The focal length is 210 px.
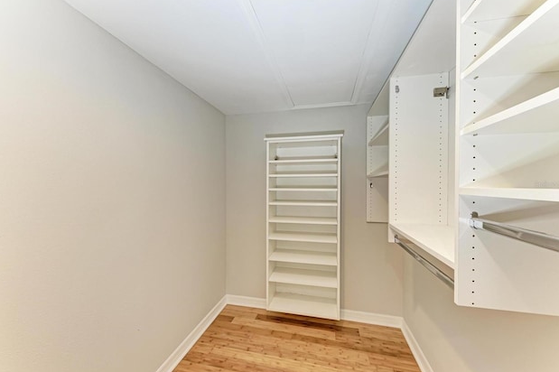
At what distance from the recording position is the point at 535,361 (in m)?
0.84

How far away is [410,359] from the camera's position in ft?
5.95

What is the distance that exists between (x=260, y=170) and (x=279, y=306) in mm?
1531

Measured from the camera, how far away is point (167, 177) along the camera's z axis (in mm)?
1683

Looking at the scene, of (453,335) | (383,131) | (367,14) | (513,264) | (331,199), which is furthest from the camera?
(331,199)

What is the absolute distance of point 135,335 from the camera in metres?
1.40

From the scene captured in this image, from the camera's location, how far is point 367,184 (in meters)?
2.29

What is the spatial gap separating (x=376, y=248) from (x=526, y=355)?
1.41 metres

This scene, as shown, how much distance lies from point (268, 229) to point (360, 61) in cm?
174

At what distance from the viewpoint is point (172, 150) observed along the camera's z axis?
1745 millimetres

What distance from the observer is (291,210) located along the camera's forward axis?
252cm

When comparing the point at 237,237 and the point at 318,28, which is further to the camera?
the point at 237,237

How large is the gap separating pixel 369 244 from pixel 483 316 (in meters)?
1.20

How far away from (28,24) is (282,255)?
233cm

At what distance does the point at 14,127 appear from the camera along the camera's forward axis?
851 millimetres

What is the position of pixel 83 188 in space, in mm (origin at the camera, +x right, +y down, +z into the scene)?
(-1029, 11, 1096)

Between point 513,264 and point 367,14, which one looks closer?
point 513,264

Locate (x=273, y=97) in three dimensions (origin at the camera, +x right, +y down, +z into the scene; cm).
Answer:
(-6, -92, 216)

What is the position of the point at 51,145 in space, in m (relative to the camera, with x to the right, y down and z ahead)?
(-1.06, -0.19, 0.97)

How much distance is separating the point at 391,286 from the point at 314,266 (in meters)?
0.82

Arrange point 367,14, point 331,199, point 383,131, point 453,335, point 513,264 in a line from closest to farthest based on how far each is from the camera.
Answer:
point 513,264
point 367,14
point 453,335
point 383,131
point 331,199

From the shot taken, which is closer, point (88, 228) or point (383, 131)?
point (88, 228)

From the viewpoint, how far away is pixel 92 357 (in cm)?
114
